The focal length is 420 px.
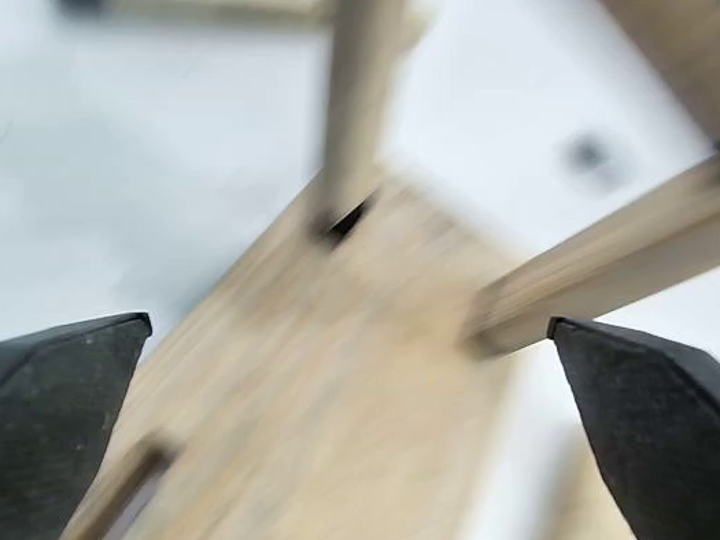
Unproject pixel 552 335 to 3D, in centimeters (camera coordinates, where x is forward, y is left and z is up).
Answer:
(10.2, -4.7, -1.6)

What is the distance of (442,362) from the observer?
0.636ft

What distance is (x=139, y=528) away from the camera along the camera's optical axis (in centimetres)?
12.7

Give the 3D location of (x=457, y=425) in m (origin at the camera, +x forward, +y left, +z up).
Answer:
(0.182, -0.044, -0.070)

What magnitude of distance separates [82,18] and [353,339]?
22.4 centimetres

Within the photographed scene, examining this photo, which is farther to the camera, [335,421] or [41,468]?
[335,421]

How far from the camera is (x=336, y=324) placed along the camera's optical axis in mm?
184

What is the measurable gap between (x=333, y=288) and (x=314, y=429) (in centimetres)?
6.3

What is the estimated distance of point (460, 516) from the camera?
0.537ft

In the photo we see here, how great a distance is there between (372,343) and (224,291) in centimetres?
6.9

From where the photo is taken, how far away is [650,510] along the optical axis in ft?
0.214

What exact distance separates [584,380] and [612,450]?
14mm

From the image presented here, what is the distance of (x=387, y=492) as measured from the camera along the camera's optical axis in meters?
0.158

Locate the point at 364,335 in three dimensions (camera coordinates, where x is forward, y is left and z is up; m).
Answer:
(0.186, -0.002, -0.030)

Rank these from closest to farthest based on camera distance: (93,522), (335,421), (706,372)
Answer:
(706,372), (93,522), (335,421)

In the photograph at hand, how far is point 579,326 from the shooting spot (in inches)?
3.54

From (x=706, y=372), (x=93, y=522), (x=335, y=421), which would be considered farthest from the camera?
(x=335, y=421)

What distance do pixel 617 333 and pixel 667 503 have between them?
0.095 ft

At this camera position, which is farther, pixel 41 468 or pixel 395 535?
pixel 395 535

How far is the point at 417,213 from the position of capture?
22.7 cm

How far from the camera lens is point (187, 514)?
0.133 m

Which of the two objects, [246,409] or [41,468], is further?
[246,409]

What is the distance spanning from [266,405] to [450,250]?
0.409ft
